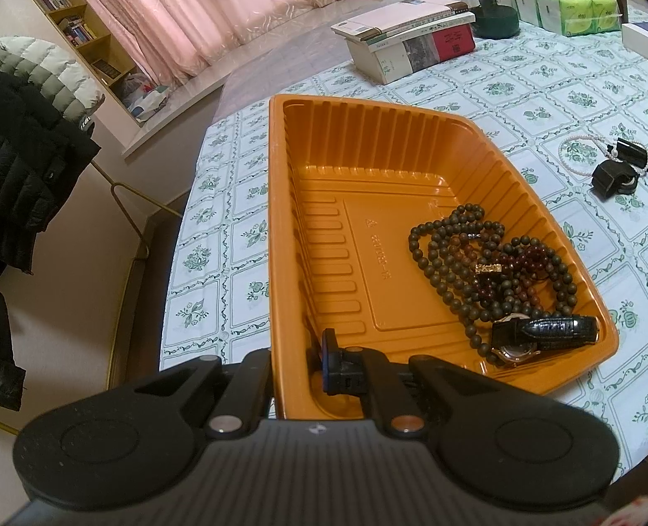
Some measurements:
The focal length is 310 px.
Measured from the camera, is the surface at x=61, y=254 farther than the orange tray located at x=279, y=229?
yes
